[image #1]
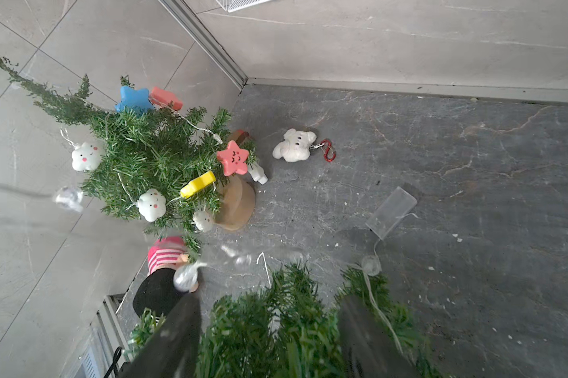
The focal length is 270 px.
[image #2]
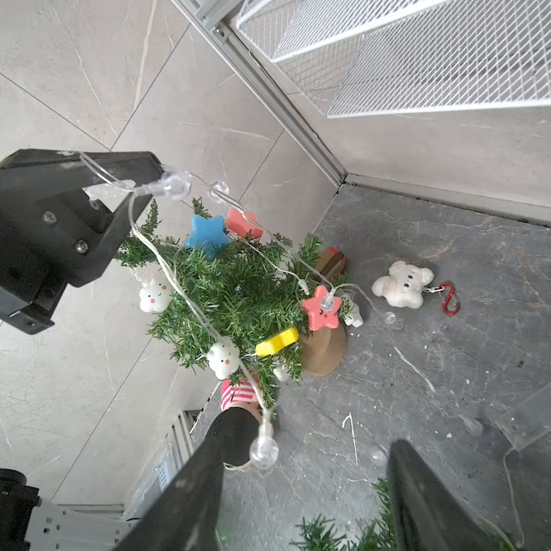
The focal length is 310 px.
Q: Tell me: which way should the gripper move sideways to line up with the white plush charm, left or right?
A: Right
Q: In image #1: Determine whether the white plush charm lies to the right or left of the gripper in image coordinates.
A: Left
